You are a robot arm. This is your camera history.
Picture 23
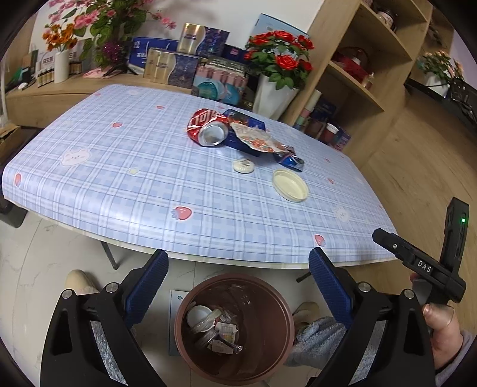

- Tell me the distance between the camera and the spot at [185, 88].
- about 71.4 centimeters
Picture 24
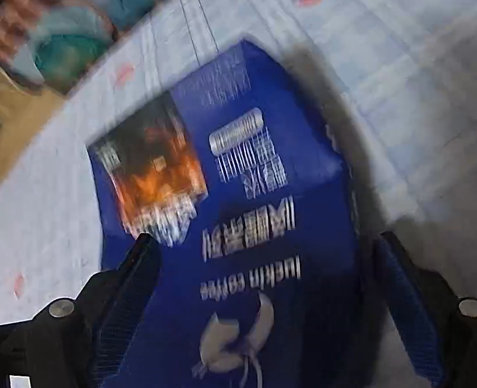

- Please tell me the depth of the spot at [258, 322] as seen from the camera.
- about 11.2 centimeters
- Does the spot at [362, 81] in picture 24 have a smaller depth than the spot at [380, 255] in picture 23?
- yes
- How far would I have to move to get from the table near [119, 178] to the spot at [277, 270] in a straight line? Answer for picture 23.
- about 77.1 centimeters
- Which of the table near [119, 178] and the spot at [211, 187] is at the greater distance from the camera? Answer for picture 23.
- the spot at [211, 187]
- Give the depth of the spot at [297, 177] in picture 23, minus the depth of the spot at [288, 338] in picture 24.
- 31.5 centimeters
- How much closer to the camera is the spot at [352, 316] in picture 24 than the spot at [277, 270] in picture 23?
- 70.7 centimeters
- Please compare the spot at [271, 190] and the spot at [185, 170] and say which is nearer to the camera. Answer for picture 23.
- the spot at [185, 170]
